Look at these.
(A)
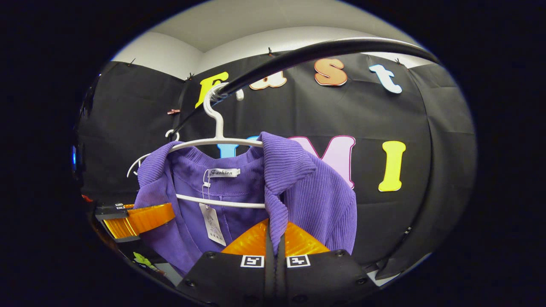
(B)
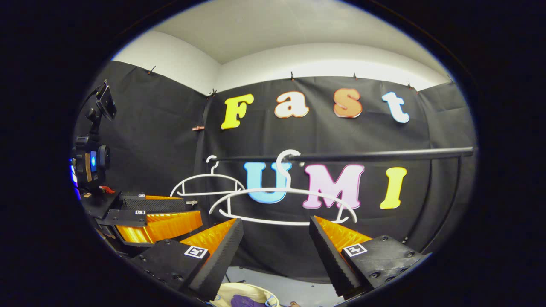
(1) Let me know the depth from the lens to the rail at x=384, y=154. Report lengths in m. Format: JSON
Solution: {"result_m": 0.158}
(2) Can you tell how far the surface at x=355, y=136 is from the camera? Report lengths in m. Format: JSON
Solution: {"result_m": 0.669}
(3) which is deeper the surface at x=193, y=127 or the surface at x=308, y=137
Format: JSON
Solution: {"result": "surface at x=193, y=127"}
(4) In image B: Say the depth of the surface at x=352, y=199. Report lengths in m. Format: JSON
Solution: {"result_m": 0.599}
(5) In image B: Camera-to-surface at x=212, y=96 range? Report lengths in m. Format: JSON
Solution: {"result_m": 1.109}
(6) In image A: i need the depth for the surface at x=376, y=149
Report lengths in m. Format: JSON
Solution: {"result_m": 0.498}
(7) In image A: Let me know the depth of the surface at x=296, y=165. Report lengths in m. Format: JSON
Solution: {"result_m": 0.139}
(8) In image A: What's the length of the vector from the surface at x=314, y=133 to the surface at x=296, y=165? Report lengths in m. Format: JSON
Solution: {"result_m": 0.494}
